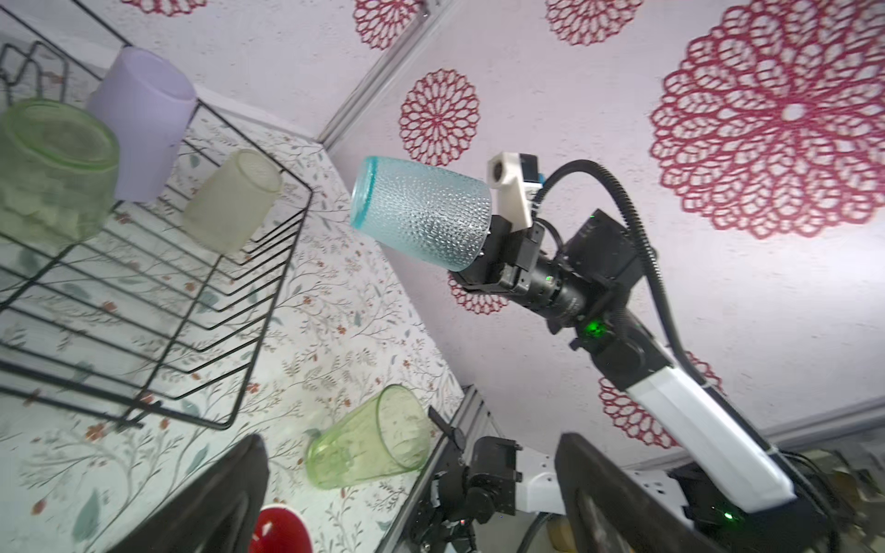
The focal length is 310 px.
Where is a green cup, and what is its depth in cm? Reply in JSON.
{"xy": [376, 444], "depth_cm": 30.7}
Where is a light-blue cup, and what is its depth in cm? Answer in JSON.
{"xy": [422, 208], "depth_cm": 23.4}
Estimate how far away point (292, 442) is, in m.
0.380
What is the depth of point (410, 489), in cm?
47.7
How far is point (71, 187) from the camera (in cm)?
24.8
